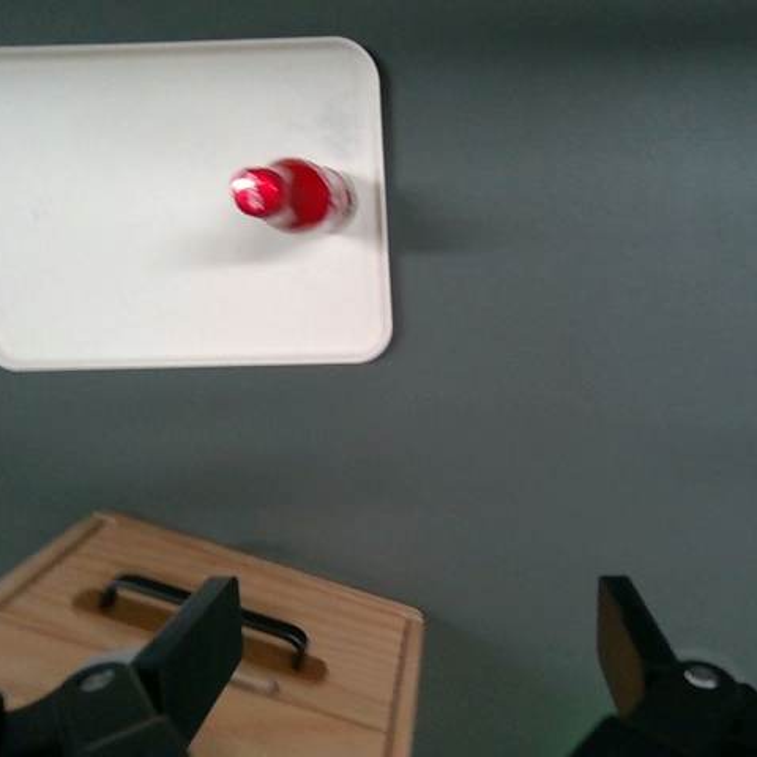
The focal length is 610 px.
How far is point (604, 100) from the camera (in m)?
0.498
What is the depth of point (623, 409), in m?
0.566
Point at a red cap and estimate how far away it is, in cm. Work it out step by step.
Pixel: (259, 188)
Endpoints: (232, 192), (286, 192)
Span in the image = 286 - 232 = 54 px
Physical span ≈ 3.0 cm
Distance = focal length * physical span / span in the image = 610 * 3.0 / 54 = 33.9 cm
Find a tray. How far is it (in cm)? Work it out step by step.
Pixel: (108, 253)
Endpoints: (159, 44), (169, 366)
Span in the image = sqrt((169 - 159)^2 + (366 - 44)^2) = 322 px
Physical span ≈ 27.0 cm
Distance = focal length * physical span / span in the image = 610 * 27.0 / 322 = 51.1 cm
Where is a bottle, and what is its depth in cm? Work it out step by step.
Pixel: (297, 196)
Endpoints: (292, 158), (292, 231)
Span in the image = 231 - 158 = 73 px
Physical span ≈ 4.6 cm
Distance = focal length * physical span / span in the image = 610 * 4.6 / 73 = 38.4 cm
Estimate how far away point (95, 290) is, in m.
0.540
